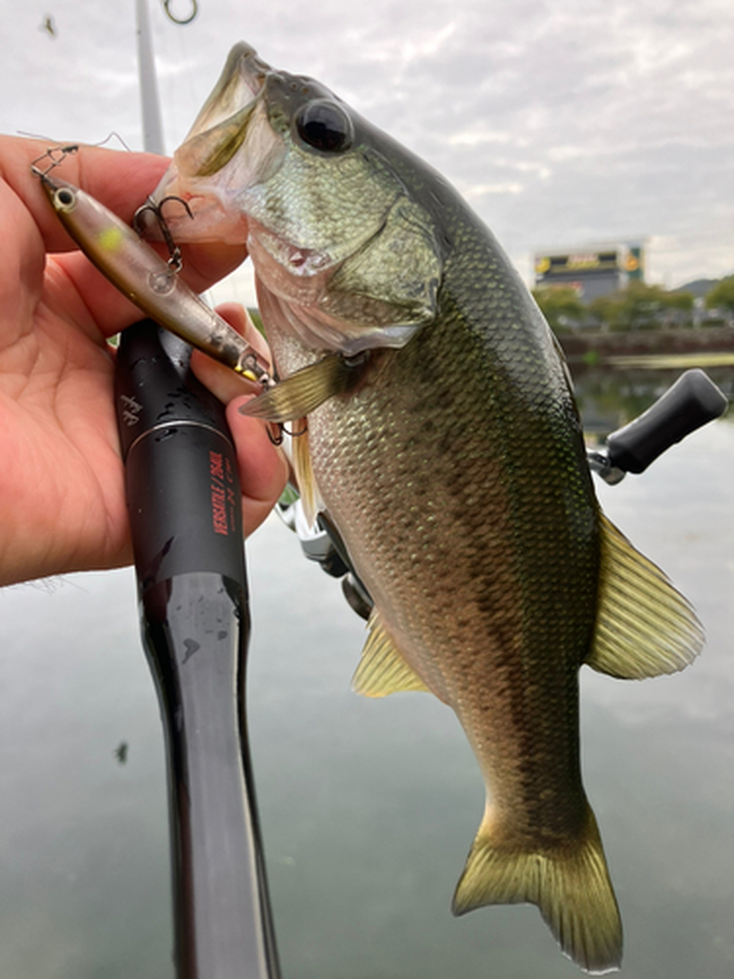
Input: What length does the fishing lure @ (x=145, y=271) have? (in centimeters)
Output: 8.0
